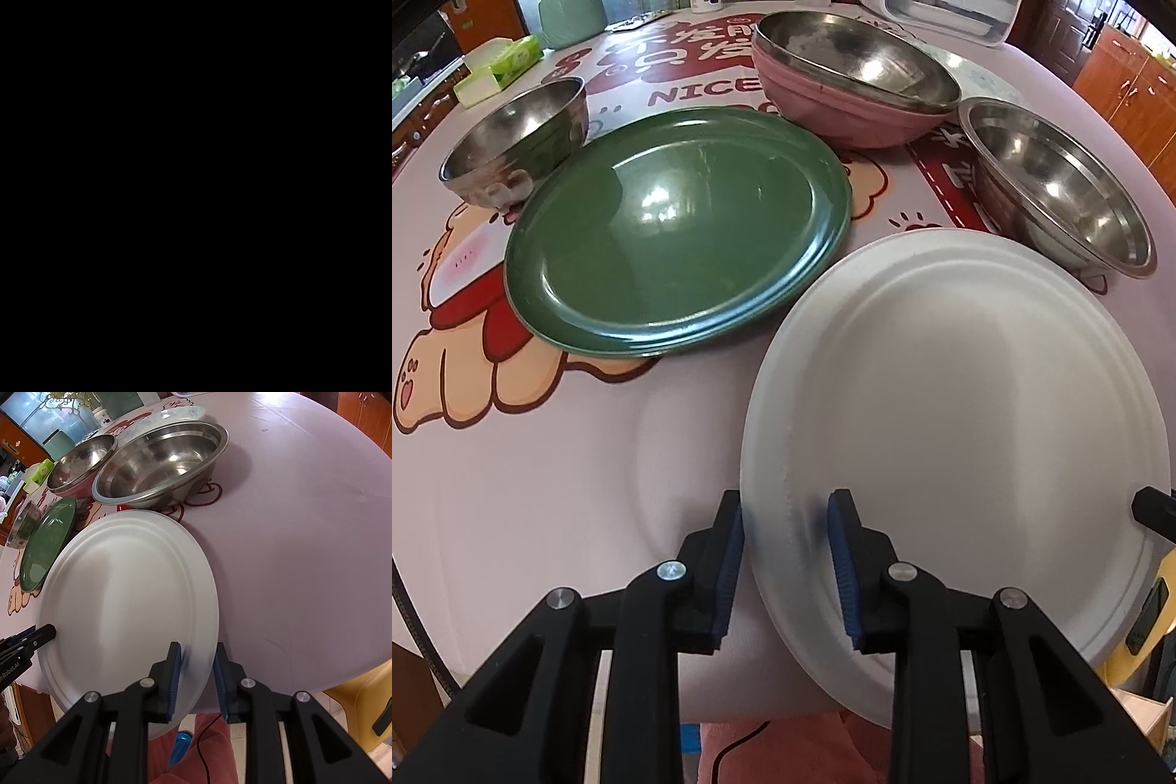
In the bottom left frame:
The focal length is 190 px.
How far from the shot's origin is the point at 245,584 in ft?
0.450

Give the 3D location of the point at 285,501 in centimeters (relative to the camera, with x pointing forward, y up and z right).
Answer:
(15.0, 8.5, 8.6)

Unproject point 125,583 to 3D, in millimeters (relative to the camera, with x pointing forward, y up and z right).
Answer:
(162, 5, -66)

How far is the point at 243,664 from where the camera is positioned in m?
0.121

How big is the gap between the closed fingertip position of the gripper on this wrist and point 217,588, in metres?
0.049

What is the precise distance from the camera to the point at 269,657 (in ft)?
0.385

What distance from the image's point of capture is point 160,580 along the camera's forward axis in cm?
15.1

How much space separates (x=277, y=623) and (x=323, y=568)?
6.1 cm

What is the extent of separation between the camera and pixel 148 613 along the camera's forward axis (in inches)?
5.75

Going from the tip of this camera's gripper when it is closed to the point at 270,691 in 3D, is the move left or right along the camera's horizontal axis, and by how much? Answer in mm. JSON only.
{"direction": "right", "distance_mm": 31}

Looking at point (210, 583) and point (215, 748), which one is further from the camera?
point (215, 748)

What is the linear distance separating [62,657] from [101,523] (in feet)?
0.510

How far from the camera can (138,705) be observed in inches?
2.31

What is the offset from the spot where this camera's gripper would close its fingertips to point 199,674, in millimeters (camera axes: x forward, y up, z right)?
(-21, -9, 1)

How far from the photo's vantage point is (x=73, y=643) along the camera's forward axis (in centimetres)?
15.9

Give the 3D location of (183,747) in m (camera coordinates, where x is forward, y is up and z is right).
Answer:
(0.636, -0.763, -0.060)

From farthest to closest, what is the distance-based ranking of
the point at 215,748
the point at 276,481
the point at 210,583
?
the point at 215,748 > the point at 276,481 > the point at 210,583

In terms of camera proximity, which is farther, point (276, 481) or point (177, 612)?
point (276, 481)

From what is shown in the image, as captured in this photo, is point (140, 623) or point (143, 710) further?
point (140, 623)

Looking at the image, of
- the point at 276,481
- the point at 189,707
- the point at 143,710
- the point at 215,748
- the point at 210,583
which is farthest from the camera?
the point at 215,748

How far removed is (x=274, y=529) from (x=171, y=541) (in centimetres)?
8.9

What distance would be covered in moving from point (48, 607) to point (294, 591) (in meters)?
0.265

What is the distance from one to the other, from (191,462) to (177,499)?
84 mm

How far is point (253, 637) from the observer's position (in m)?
0.125

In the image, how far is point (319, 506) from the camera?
13.9 cm

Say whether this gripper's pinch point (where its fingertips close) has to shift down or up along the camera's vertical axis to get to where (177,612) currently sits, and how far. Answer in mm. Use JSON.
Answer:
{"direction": "up", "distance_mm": 26}

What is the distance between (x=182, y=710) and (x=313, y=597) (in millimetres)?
125
